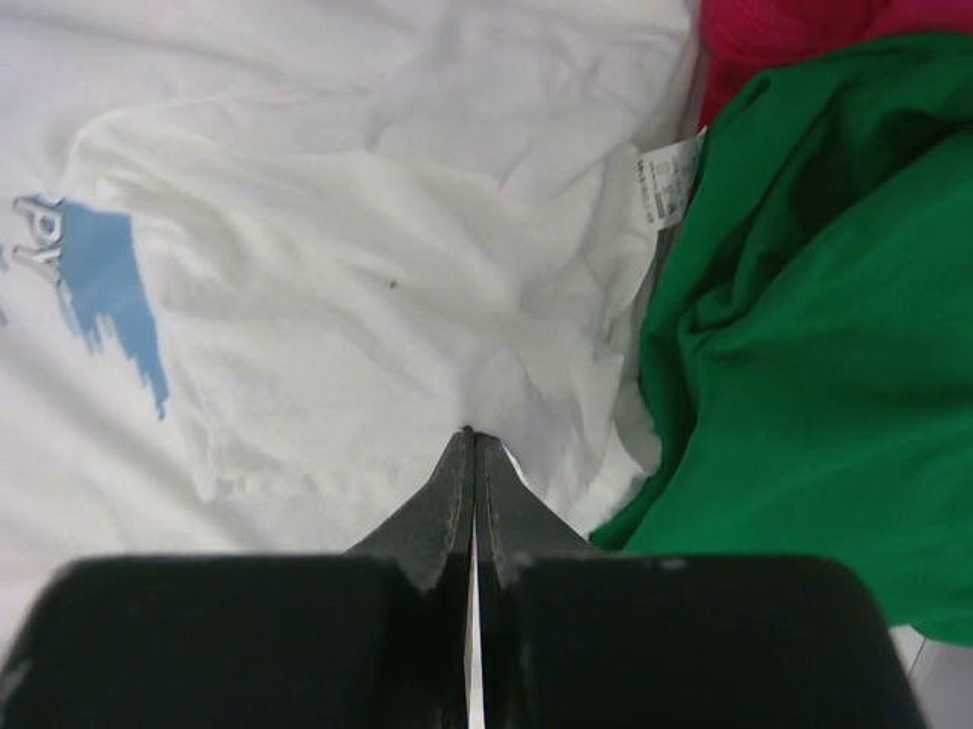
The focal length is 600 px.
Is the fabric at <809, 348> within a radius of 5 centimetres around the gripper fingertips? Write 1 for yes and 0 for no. 0
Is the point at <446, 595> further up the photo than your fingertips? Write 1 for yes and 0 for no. 0
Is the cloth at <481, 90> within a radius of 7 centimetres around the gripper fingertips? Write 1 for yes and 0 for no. 0
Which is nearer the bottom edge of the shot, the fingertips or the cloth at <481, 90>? the fingertips
